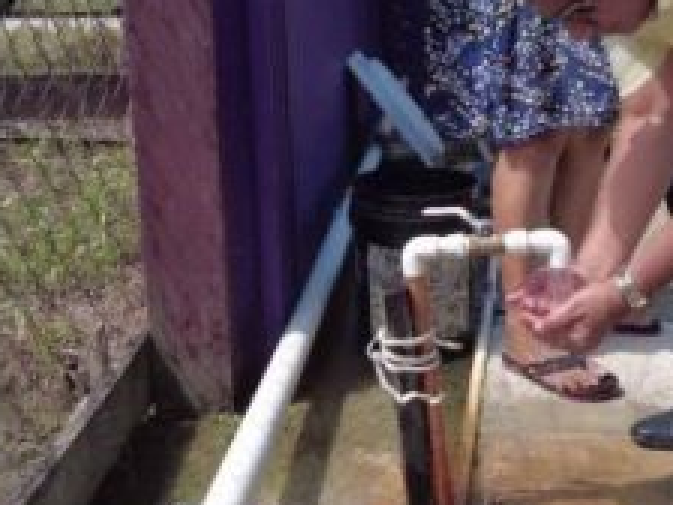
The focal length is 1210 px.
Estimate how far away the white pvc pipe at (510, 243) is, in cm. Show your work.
Edge pixels: (400, 258), (569, 245)
Real size ≈ 26.7 cm
Apparent size = √((569 - 400)² + (258 - 245)²) = 169 px
Depth = focal length · real size / apparent size = 1210 · 26.7 / 169 = 191.2 cm
